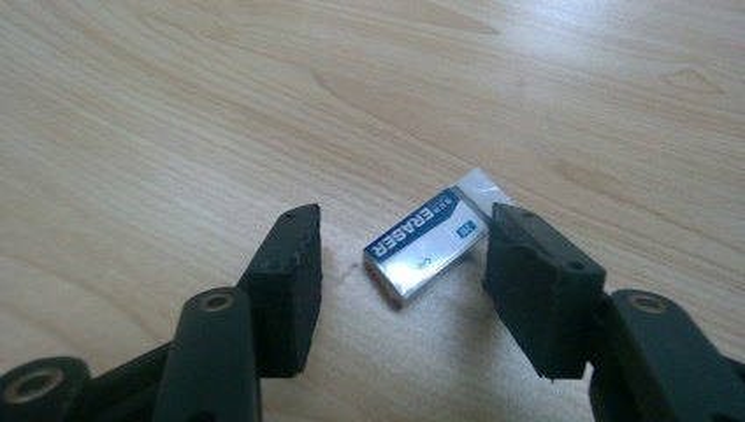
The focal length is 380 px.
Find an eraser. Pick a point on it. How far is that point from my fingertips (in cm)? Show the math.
Where the fingertips would meet: at (402, 232), depth ≈ 11.2 cm
Eraser: at (429, 241), depth ≈ 10.3 cm
Forward = object depth − fingertip depth = 10.3 − 11.2 = -0.9 cm
Right of the fingertips ≈ 0.7 cm
Down from the fingertips ≈ 0.2 cm
Total distance = √(forward² + right² + down²) = √((-0.9)² + 0.7² + 0.2²) = 1.2 cm
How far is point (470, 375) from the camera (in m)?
0.100
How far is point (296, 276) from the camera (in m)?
0.070
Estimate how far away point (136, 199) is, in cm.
12.0
